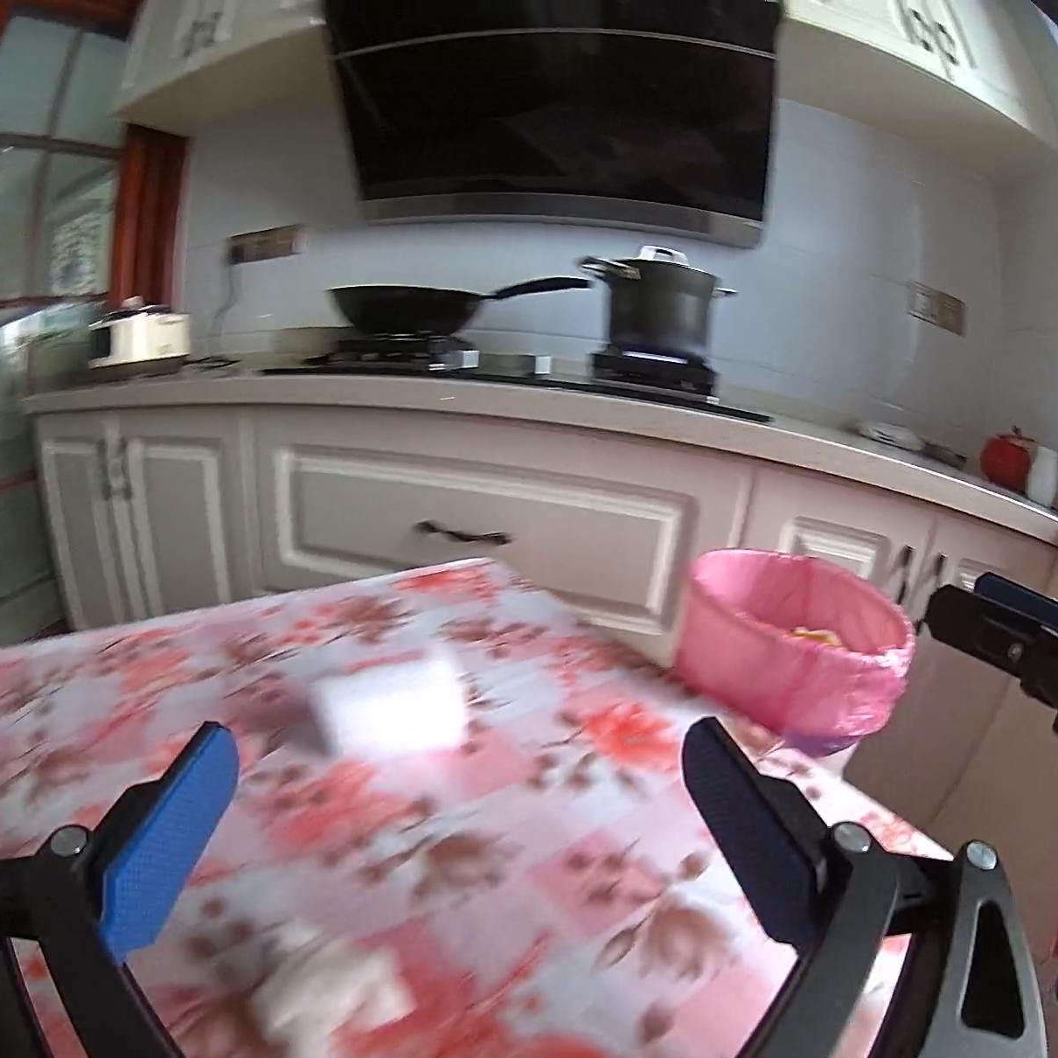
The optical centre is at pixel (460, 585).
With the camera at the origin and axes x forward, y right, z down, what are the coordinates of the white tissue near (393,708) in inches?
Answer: (11.8, -1.5, 3.0)
